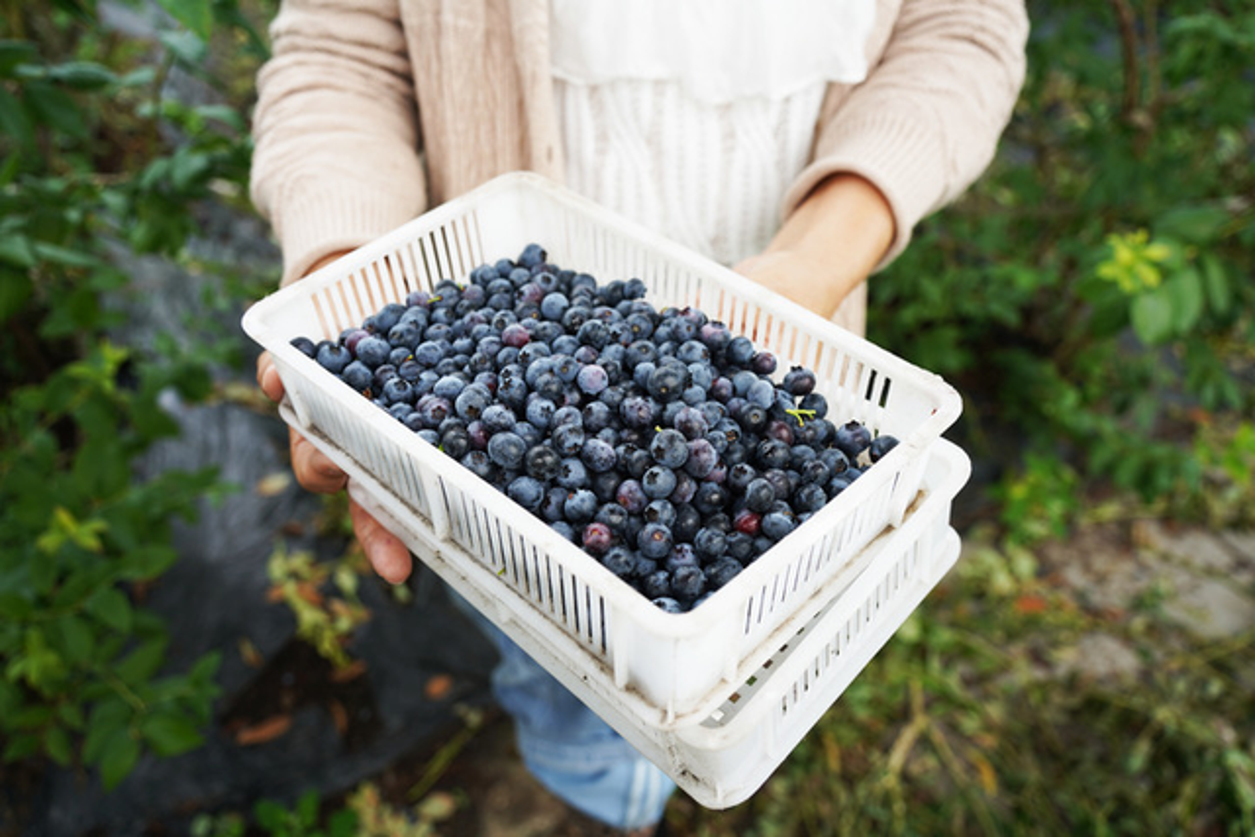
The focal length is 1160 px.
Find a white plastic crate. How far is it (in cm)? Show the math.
Position in the image: (526, 543)
Edges: (273, 296), (850, 573)
Size in the image = sqrt((850 - 273)^2 + (573 - 296)^2) = 640 px
Physical size ≈ 30.3 cm
Distance = focal length * physical size / size in the image = 1160 * 30.3 / 640 = 54.9 cm
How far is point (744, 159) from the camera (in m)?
0.741
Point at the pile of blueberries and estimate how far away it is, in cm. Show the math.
Position in the image: (610, 420)
Edges: (299, 338), (834, 496)
Size in the image = sqrt((834 - 299)^2 + (496 - 338)^2) = 558 px
Physical size ≈ 26.8 cm
Distance = focal length * physical size / size in the image = 1160 * 26.8 / 558 = 55.7 cm
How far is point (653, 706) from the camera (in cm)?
49.2
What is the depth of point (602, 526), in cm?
51.5
